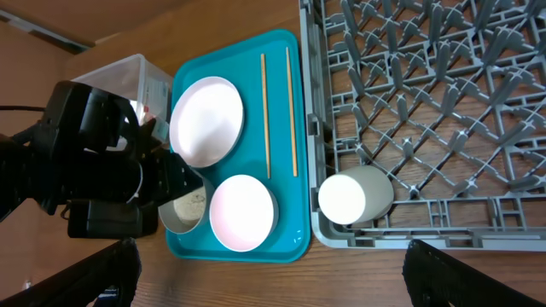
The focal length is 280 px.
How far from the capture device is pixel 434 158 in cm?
36.2

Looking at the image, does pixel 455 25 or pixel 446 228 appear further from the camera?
pixel 455 25

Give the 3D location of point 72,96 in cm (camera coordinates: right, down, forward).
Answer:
(-20.1, -5.6, 27.8)

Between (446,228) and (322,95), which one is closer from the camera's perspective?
(446,228)

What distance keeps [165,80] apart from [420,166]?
0.526 metres

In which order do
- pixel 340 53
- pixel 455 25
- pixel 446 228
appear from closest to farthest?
pixel 446 228, pixel 455 25, pixel 340 53

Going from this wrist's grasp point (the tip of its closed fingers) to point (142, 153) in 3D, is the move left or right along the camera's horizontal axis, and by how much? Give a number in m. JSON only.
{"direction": "left", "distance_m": 0.172}

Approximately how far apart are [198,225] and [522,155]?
18.97 inches

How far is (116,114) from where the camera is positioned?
309mm

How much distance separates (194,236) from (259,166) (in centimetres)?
19.0

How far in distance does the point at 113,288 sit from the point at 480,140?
1.325 feet

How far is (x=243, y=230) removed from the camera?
0.456 m

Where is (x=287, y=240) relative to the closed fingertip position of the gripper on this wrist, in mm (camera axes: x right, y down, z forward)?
(28, 104, 345)

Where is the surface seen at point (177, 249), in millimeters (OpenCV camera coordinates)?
(-182, 189, 536)

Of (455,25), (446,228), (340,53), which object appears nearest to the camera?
(446,228)

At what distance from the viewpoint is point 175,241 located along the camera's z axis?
546 mm

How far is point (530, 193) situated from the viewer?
30.4 centimetres

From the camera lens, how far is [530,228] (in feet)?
0.979

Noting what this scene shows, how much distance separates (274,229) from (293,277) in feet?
0.257

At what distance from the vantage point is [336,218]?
311 millimetres

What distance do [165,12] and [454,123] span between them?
70.2cm

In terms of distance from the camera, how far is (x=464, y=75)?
0.360 metres

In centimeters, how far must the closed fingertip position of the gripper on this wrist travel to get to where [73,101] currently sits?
28.6

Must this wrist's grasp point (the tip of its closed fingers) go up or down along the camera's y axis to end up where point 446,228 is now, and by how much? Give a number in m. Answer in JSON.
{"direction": "down", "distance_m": 0.058}

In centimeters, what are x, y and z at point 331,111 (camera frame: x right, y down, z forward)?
(9.4, -6.4, 42.8)

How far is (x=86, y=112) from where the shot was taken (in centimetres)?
28.8

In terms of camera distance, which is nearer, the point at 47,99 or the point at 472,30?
the point at 472,30
